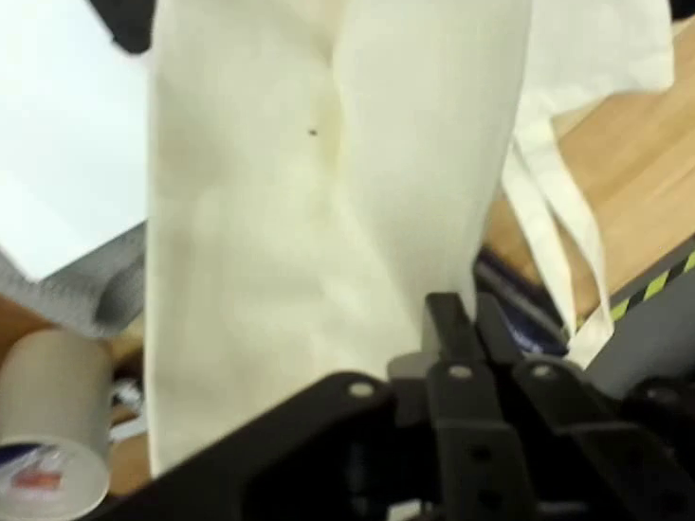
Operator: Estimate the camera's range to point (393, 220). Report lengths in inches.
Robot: 7.1 in
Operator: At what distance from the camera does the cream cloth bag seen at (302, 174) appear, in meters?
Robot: 0.187 m
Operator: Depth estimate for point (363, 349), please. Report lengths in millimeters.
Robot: 185 mm
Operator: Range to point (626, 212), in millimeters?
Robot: 568 mm
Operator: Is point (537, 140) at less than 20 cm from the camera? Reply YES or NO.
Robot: NO
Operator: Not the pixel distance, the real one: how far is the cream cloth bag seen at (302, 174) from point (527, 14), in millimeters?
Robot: 71 mm
